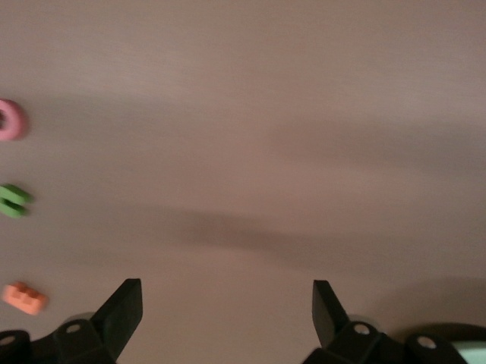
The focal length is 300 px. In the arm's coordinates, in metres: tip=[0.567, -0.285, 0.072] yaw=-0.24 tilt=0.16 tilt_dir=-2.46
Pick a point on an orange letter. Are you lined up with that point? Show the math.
Orange letter: at (24, 297)
Going straight down, the gripper lands at: (242, 240)
Offset right in the image ≈ -0.205 m
Offset up in the image ≈ -0.063 m
Image right, in the arm's axes = (cos(yaw), sin(yaw)) = (cos(-0.24), sin(-0.24)) = (0.971, -0.238)
Image up, in the arm's axes = (-sin(yaw), cos(yaw)) = (0.238, 0.971)
Move = offset right × image right + offset up × image up = -0.205 × (0.971, -0.238) + (-0.063) × (0.238, 0.971) = (-0.214, -0.012) m
Target = tip + move = (0.567, -0.285) + (-0.214, -0.012) = (0.353, -0.297) m
Distance to move = √((-0.214)² + (-0.012)²) = 0.214 m
Lined up (within 0.02 m)? 0.214 ≥ 0.02, so no
